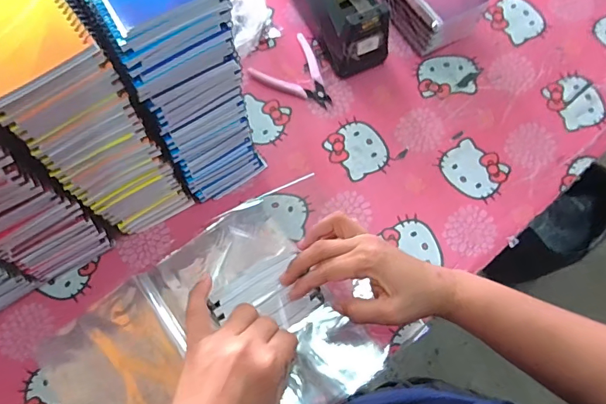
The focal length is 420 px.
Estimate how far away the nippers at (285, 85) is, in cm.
59.1
